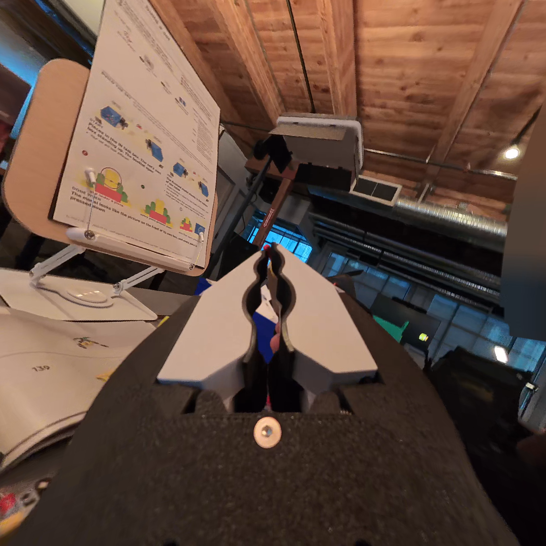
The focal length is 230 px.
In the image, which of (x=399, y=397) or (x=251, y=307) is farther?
(x=251, y=307)

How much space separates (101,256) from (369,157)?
168.17 inches

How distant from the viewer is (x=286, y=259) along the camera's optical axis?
0.392ft

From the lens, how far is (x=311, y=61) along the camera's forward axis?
2.823 m

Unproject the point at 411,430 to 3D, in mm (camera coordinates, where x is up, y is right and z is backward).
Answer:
(-37, 32, -54)

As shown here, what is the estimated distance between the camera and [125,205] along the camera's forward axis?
357 mm

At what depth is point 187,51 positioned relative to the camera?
3355 mm

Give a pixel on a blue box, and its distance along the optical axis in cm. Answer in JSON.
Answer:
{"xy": [265, 324], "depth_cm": 52.7}

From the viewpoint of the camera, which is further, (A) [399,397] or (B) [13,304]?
(B) [13,304]

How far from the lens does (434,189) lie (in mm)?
3718

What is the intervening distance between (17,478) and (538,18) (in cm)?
330.3

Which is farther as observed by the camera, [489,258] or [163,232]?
[489,258]

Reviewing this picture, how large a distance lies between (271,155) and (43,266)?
2.350 feet

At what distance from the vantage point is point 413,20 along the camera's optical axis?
6.666ft

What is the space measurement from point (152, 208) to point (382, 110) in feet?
11.941

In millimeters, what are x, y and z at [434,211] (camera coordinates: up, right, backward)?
(864, 2274, -3228)

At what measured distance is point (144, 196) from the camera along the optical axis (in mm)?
387

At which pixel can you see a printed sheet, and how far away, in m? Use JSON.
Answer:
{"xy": [139, 142], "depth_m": 0.378}

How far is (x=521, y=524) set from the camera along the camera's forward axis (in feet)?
0.709
